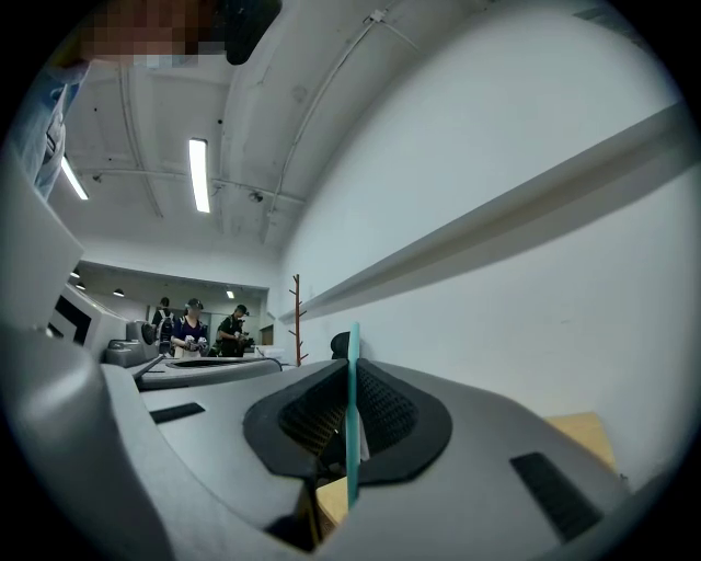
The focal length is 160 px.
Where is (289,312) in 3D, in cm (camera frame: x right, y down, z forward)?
(-93.8, 51.6, 237.5)

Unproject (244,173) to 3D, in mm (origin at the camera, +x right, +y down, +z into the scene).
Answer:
(-1533, -1502, 1886)

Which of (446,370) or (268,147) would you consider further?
(268,147)

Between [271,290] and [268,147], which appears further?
[271,290]

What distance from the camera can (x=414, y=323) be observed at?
790 millimetres

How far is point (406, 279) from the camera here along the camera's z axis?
0.866 m

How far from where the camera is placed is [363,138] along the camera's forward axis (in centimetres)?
115.7

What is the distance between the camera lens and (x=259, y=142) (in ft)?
5.037

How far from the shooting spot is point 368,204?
98.0cm

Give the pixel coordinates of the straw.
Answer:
[353, 418]

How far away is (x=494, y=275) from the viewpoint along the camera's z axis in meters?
0.512

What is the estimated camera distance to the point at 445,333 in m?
0.649

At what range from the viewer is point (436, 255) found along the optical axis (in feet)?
2.410

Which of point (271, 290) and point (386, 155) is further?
point (271, 290)

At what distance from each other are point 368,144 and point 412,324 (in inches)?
52.04

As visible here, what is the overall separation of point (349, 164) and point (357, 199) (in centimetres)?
48.7

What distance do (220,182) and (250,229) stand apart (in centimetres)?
152.1

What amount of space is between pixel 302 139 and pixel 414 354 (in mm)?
2230
